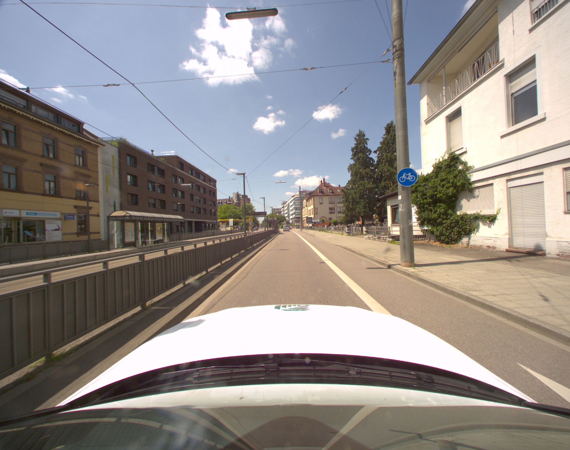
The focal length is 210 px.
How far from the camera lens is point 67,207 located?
22.7m

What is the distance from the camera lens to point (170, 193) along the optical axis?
42.7 m

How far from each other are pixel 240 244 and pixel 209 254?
4.24 meters

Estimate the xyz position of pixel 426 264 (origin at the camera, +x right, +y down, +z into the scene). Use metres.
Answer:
(4.55, 1.32, 7.06)

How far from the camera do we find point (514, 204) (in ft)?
26.2

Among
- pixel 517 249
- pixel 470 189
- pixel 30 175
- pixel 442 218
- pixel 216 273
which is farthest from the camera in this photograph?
pixel 30 175

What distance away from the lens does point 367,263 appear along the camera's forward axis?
26.9 feet

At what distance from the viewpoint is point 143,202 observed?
34409 millimetres

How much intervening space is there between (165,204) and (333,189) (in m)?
53.3

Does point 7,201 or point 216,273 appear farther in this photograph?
point 7,201

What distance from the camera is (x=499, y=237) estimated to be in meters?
8.48

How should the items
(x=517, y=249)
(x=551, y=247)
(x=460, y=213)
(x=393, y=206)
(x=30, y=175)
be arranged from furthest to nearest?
(x=30, y=175)
(x=393, y=206)
(x=460, y=213)
(x=517, y=249)
(x=551, y=247)

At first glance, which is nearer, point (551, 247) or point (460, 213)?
point (551, 247)

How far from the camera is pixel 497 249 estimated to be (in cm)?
858

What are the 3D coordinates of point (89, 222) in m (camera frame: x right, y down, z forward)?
(-23.56, -0.11, 25.24)

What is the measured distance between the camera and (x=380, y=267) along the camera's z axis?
7330 mm

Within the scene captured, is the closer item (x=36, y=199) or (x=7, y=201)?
(x=7, y=201)

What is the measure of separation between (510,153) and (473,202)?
239cm

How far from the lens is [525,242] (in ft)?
25.2

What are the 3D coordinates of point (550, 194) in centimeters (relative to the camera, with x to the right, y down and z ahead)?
(838, -93, 684)

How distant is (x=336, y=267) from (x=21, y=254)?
15838 millimetres

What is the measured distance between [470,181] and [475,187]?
37 centimetres

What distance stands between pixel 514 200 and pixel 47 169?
115 feet
